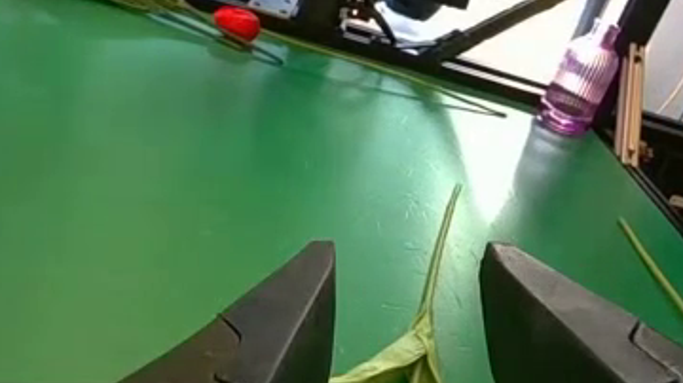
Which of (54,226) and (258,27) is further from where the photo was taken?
(258,27)

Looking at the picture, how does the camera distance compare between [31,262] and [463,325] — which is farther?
[463,325]

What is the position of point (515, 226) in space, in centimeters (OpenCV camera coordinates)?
(13.9, 2.8, 49.0)

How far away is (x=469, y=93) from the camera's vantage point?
74.1 cm

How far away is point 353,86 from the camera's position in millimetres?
645

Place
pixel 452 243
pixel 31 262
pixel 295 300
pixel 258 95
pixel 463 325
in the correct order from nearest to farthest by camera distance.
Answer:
pixel 295 300 < pixel 31 262 < pixel 463 325 < pixel 452 243 < pixel 258 95

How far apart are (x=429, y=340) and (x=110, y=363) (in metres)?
0.162

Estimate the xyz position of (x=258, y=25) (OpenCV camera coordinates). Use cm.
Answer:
(-9.1, -18.4, 67.1)

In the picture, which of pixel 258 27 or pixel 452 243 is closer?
pixel 452 243

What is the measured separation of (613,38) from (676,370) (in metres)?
0.731

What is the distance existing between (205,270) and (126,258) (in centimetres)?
4.2

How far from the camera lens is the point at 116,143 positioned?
16.73 inches

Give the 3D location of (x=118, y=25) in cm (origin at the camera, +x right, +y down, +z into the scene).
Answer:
(-21.9, -16.4, 60.1)

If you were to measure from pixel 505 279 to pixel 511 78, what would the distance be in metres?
0.728

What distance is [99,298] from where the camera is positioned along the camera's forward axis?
0.998 feet

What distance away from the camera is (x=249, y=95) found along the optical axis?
0.551m

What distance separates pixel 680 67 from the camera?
10.425 feet

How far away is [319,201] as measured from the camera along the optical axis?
0.436 meters

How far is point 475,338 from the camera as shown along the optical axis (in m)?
0.359

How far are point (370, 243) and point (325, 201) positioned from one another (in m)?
0.050

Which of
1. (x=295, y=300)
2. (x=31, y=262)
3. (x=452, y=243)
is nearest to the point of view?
(x=295, y=300)

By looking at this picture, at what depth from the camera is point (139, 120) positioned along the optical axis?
18.06 inches

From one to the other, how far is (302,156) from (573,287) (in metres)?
0.409
